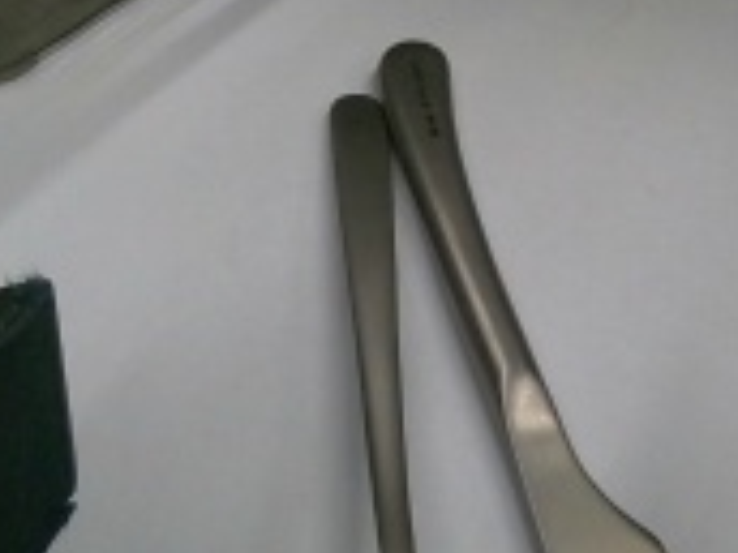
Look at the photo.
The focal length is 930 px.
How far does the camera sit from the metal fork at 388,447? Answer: Roughly 164 mm from the viewpoint.
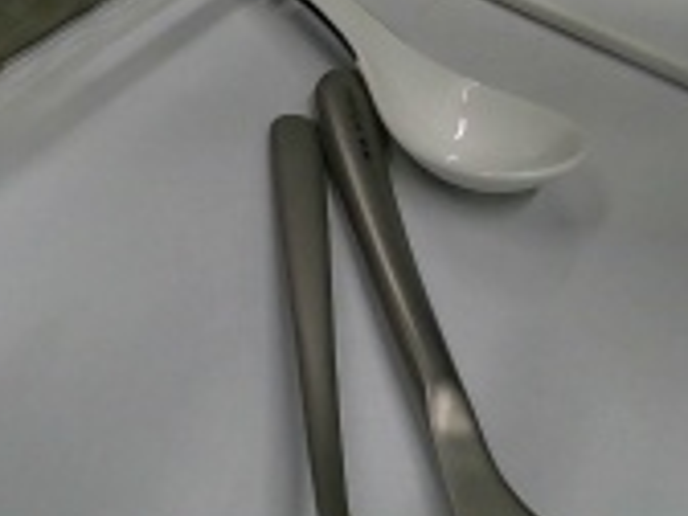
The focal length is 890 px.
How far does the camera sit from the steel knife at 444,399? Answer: Roughly 184 mm from the viewpoint.
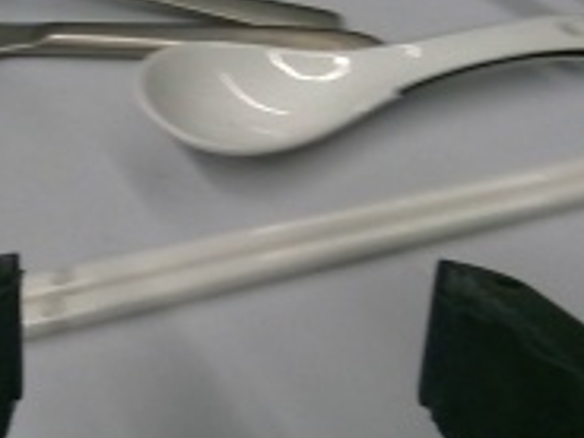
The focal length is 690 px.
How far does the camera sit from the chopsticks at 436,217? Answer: Roughly 179 mm from the viewpoint.
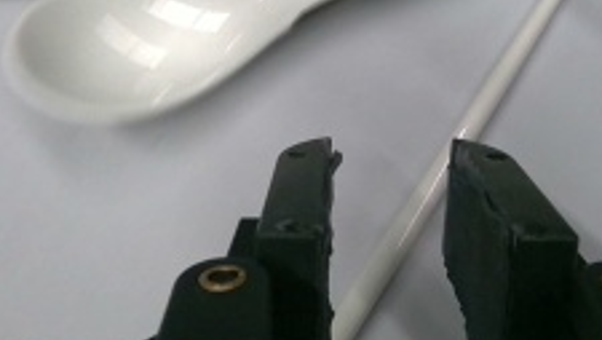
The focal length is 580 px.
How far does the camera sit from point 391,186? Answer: Roughly 138 mm from the viewpoint.
